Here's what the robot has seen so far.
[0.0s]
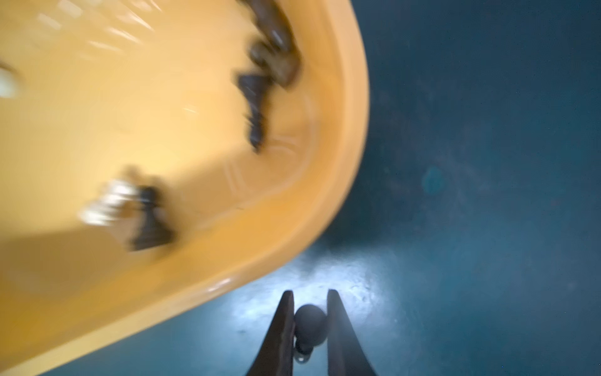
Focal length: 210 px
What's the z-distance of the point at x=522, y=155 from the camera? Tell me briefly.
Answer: Maybe 117 mm.
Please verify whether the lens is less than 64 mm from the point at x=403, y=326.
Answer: Nope.
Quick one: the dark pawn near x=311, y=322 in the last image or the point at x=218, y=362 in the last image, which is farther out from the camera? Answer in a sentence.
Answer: I'd go with the point at x=218, y=362 in the last image.
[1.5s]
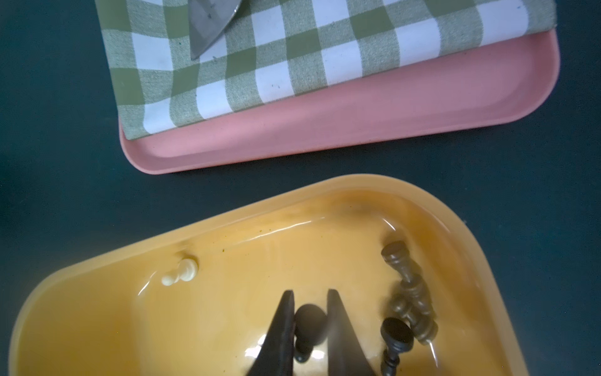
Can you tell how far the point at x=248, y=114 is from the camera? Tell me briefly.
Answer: Approximately 165 mm.
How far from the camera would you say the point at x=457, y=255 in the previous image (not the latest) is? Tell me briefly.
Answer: Depth: 125 mm.
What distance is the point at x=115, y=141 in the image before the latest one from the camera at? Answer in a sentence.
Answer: Its depth is about 132 mm.
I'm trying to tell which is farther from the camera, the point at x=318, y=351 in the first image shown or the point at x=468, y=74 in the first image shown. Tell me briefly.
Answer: the point at x=318, y=351 in the first image shown
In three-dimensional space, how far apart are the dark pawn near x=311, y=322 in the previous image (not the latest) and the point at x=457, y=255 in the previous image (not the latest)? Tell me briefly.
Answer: approx 98 mm
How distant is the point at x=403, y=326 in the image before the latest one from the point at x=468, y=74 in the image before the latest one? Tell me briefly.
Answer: Around 143 mm, point to point.
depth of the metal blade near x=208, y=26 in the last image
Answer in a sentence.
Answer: The depth is 167 mm.
